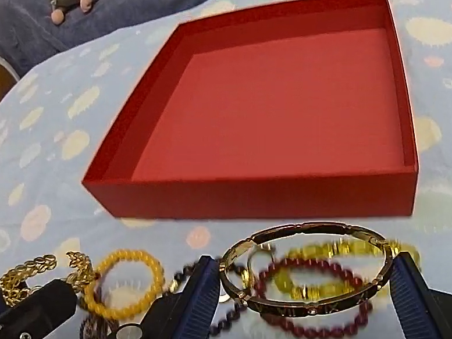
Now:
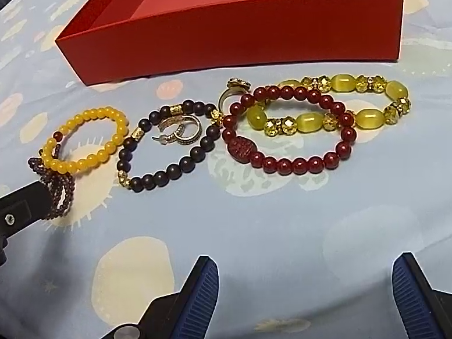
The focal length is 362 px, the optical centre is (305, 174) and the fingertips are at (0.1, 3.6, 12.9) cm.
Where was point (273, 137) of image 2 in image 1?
[299, 303]
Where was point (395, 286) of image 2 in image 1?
out of view
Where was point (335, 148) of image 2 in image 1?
[354, 320]
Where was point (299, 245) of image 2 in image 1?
out of view
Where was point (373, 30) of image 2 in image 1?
[389, 194]
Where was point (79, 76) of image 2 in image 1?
[107, 209]
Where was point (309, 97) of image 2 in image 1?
[330, 269]
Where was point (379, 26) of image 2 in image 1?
[395, 191]
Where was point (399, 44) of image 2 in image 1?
[413, 202]
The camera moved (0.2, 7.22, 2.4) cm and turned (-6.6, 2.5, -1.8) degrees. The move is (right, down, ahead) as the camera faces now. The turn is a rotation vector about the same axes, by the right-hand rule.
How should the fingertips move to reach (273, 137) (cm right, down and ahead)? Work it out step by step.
In image 1: (299, 303)
Lens distortion: small
Without the rotation = (299, 303) rotated by (6.6, -2.5, 1.8) degrees = (280, 257)
Parallax in y = 257 - 137 = 120 px
Pixels from centre = 257 - 174 = 83 px
Depth = (focal length * move down - pixels from centre * move ahead) / parallax = (362 * 7.22 - 83 * 2.4) / 120 = (2613.64 - 199.2) / 120 = 2414.44 / 120 = 20.1 cm
Right of the camera = (x - centre x) * depth / focal length = (273 - 305) * 20.1 / 362 = -1.8 cm
Down from the camera = (y - centre y) * depth / focal length = (137 - 174) * 20.1 / 362 = -2.1 cm
Offset = (right, down, depth) - fingertips = (-1.8, -2.1, 20.1) - (0.1, 3.6, 12.9) = (-1.9, -5.7, 7.2) cm
Would the fingertips close on that exact spot? no
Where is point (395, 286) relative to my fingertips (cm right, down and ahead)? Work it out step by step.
In image 1: out of view, so can't triangulate
Estimated depth: about 12.0 cm
Right of the camera: about 3.2 cm
Down from the camera: about 3.9 cm
Offset = (right, down, depth) - fingertips = (3.2, 3.9, 12.0) - (0.1, 3.6, 12.9) = (3.1, 0.3, -0.9) cm
Would the fingertips close on that exact spot? maybe
